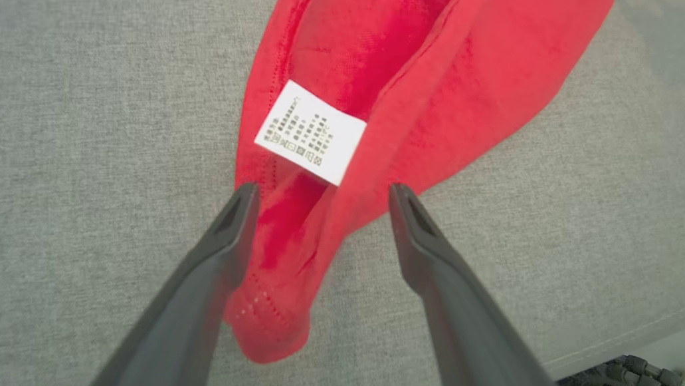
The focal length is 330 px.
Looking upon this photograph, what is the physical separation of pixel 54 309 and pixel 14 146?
6.5cm

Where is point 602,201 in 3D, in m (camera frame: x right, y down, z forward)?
(0.145, 0.005, 0.190)

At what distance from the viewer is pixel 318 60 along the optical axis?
0.139 meters

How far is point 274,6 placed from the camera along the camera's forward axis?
0.163m

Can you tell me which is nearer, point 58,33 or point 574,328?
point 58,33

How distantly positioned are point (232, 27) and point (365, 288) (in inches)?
5.46

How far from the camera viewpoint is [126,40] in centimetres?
13.6

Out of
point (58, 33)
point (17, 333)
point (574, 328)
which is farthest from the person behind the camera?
point (574, 328)

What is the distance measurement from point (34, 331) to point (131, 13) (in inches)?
5.50

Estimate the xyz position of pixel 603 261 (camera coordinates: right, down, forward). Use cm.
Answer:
(14.2, 3.7, 18.5)

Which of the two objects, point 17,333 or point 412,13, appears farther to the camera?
point 412,13

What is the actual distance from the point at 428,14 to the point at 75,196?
168mm

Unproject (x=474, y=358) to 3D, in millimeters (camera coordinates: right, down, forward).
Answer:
(25, 31, 65)

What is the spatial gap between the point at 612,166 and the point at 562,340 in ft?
0.343

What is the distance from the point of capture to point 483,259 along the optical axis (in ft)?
0.532

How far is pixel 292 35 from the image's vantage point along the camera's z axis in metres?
0.154

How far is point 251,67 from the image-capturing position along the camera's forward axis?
5.87 inches

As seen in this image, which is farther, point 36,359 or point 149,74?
point 149,74

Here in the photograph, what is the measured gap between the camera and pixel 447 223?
159 millimetres

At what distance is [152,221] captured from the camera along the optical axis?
0.400 feet

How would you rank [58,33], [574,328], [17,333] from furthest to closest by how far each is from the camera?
[574,328]
[58,33]
[17,333]

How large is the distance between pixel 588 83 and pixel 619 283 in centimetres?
12.0

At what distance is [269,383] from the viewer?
0.420ft
